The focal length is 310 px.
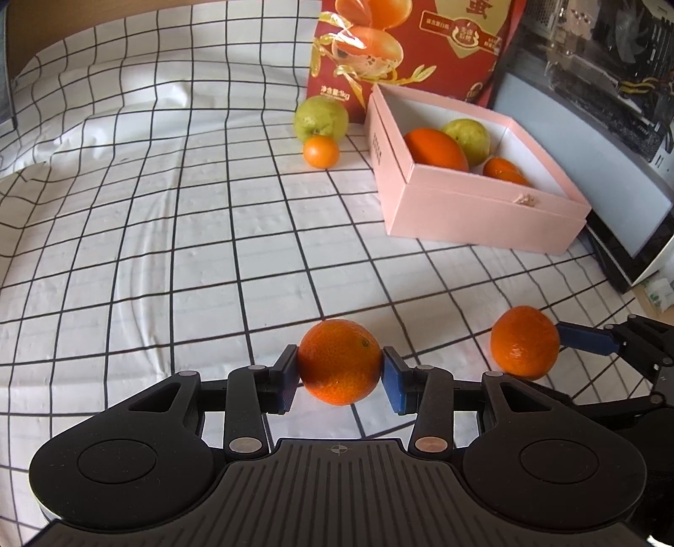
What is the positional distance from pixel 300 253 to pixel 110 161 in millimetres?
266

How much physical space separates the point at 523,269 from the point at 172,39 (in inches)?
19.19

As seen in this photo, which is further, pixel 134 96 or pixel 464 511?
pixel 134 96

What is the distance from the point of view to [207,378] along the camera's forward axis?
15.7 centimetres

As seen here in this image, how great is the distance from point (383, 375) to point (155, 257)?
0.582ft

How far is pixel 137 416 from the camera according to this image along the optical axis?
2.44 inches

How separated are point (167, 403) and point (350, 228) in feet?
0.635

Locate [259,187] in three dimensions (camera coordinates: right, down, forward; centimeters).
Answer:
(-6.8, -7.9, 26.3)

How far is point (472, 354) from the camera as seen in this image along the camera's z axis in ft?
0.618

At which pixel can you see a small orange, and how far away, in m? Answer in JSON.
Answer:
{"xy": [321, 152], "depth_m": 0.276}

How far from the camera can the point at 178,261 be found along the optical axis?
0.203 m

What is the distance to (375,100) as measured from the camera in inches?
11.92

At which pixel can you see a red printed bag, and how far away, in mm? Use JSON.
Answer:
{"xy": [405, 46], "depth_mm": 286}

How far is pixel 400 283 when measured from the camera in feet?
0.713

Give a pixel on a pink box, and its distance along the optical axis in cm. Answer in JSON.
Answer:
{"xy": [485, 211], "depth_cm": 22.3}

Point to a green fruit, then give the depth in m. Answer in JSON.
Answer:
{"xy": [470, 139], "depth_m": 0.299}

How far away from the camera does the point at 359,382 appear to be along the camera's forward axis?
12.5 centimetres

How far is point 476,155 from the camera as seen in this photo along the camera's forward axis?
1.012ft

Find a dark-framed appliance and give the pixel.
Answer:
(611, 160)

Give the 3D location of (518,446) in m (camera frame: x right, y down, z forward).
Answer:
(0.040, 0.038, 0.054)

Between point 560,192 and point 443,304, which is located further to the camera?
point 560,192

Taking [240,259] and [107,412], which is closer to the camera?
[107,412]
